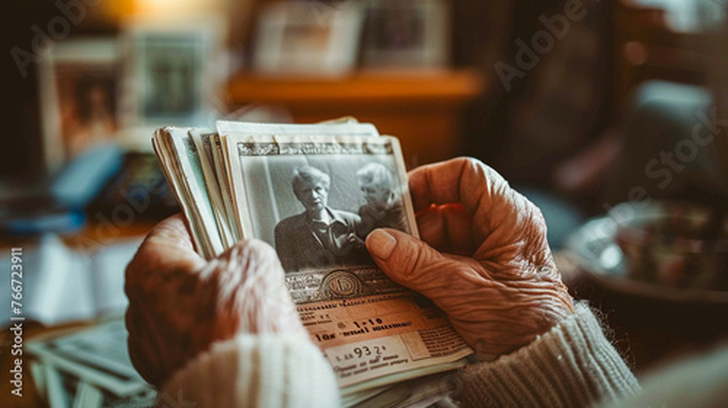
[request] I want to know how far the blurred photo frame on shelf at pixel [79, 96] is from the camera. I need it in metres. No need to be exact. Return JSON.
[reply] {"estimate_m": 1.03}
[request] The spot at [488, 107] from the blurred photo frame on shelf at pixel [79, 96], distance, in metres? No need to be exact. Return JSON.
[reply] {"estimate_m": 0.66}
[request] For the spot at [571, 312] and the spot at [488, 107], whose distance to the camera is larger? Return JSON.
[reply] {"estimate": "spot at [488, 107]"}
[request] Please estimate how far the spot at [571, 312] lies from the spot at [19, 6]. I need it in metres. No need to be exact. Return JSON.
[reply] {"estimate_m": 0.89}
[request] How far off is the spot at [19, 6] from whoever took this picture, in metres? No need to be exact. Return JSON.
[reply] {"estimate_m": 1.01}
[request] Depth to the spot at [261, 217], please. I need it in metres. No need to be exact. Return JSON.
[reply] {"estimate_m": 0.46}
